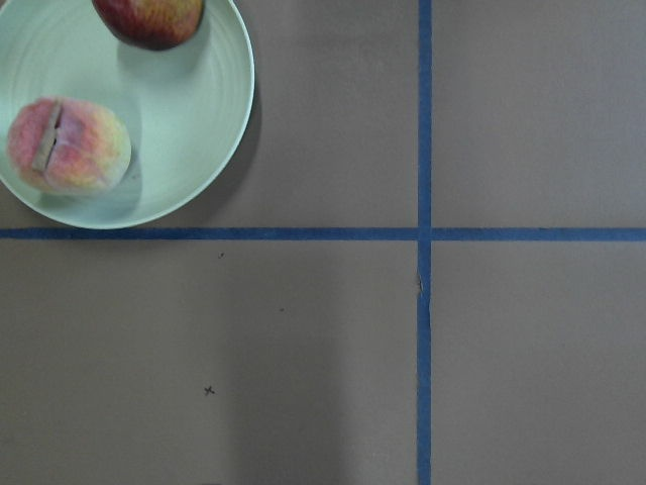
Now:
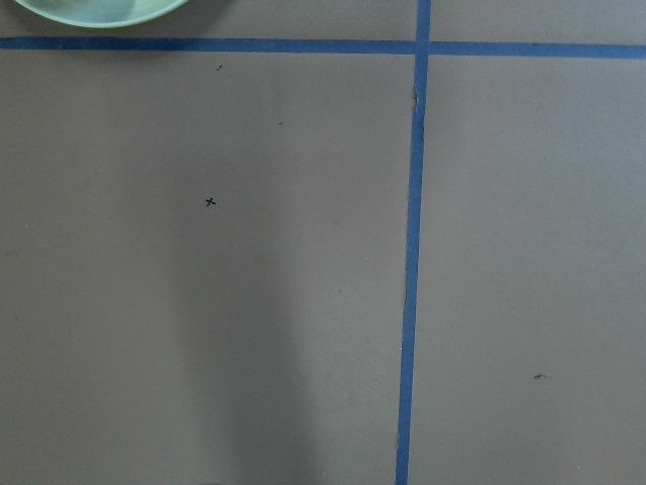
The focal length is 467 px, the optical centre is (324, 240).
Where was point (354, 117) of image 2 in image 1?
[357, 304]
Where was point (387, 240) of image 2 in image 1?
[396, 434]
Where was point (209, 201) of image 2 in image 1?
[208, 390]
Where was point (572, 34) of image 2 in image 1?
[580, 218]
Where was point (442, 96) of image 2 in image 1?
[447, 282]
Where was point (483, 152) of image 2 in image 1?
[495, 339]
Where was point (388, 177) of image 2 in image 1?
[394, 365]
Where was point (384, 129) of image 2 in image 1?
[388, 316]
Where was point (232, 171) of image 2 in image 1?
[233, 359]
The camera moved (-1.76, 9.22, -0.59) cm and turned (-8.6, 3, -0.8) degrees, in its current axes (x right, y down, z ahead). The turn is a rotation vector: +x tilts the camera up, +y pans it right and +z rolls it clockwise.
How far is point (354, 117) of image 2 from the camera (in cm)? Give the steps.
Same point in image 1: (357, 304)
Lens distortion: small
Without the rotation = (357, 304) rotated by (8.6, -3, 0.8) degrees = (332, 234)
Shift in y = 234 - 117 = 117 px
Pixels from centre = 234 - 240 = -6 px
Depth = (focal length * move down - pixels from centre * move ahead) / shift = (467 * 9.22 - (-6) * (-0.59)) / 117 = (4305.74 - 3.54) / 117 = 4302.2 / 117 = 36.8 cm
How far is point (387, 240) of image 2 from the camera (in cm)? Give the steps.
Same point in image 1: (396, 434)
Lens distortion: small
Without the rotation = (396, 434) rotated by (8.6, -3, 0.8) degrees = (366, 356)
Shift in y = 356 - 240 = 116 px
Pixels from centre = 356 - 240 = 116 px
Depth = (focal length * move down - pixels from centre * move ahead) / shift = (467 * 9.22 - 116 * (-0.59)) / 116 = (4305.74 - (-68.44)) / 116 = 4374.18 / 116 = 37.7 cm
